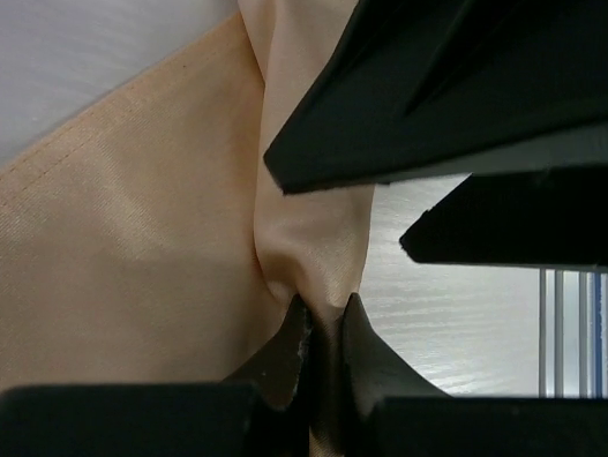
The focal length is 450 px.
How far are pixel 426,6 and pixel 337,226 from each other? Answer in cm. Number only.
7

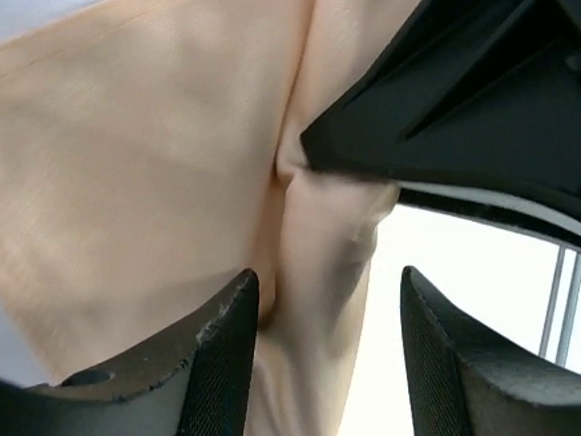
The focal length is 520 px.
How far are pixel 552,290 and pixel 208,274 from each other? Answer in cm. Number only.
18

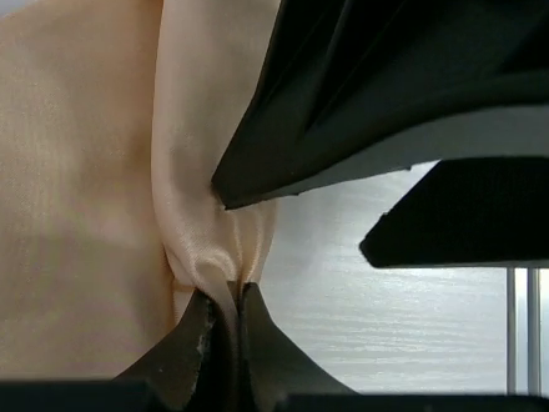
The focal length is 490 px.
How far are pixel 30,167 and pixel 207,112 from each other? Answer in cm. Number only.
5

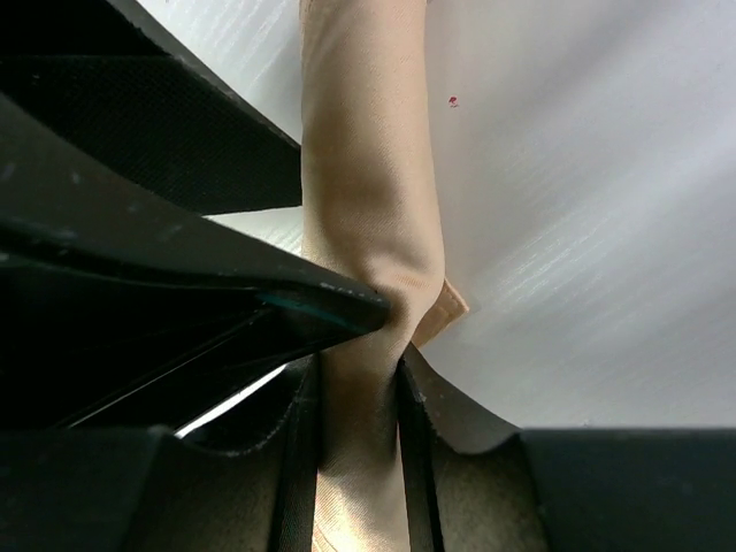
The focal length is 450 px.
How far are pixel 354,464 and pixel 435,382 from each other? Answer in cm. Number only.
4

